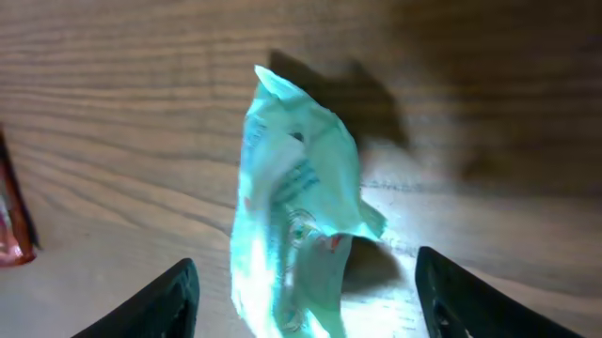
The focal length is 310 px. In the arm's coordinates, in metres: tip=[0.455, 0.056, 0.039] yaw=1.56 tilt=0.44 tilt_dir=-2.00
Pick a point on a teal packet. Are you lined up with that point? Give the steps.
Teal packet: at (302, 207)
Where the gripper would land: (315, 255)
Gap right in the image ~ -0.003 m
Gap up in the image ~ 0.019 m
Image right, in the arm's axes = (cos(yaw), sin(yaw)) = (cos(1.56), sin(1.56)) = (0.011, 1.000)
Image up, in the arm's axes = (-sin(yaw), cos(yaw)) = (-1.000, 0.011)
Move = gap right * image right + gap up * image up = -0.003 * (0.011, 1.000) + 0.019 * (-1.000, 0.011) = (-0.019, -0.003) m
Target = tip + move = (0.455, 0.056) + (-0.019, -0.003) = (0.436, 0.053) m
Distance to move = sqrt((-0.019)**2 + (-0.003)**2) = 0.019 m
Lined up (within 0.02 m)? 0.019 < 0.02, so yes
